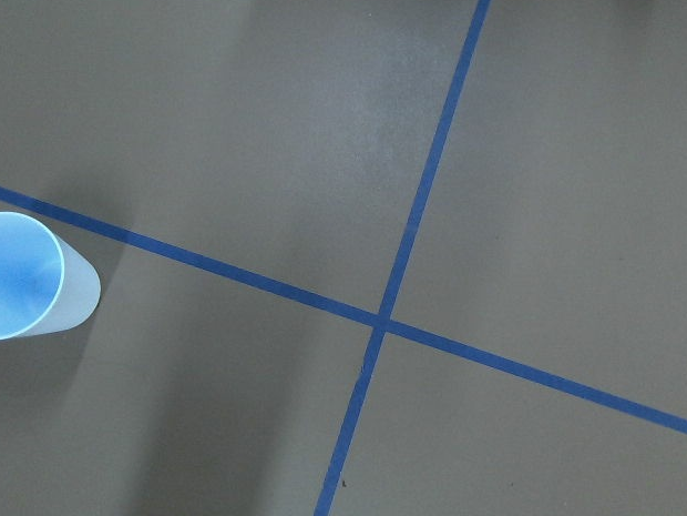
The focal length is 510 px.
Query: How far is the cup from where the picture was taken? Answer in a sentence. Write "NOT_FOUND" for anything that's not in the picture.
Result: I'd say 38.2 centimetres.
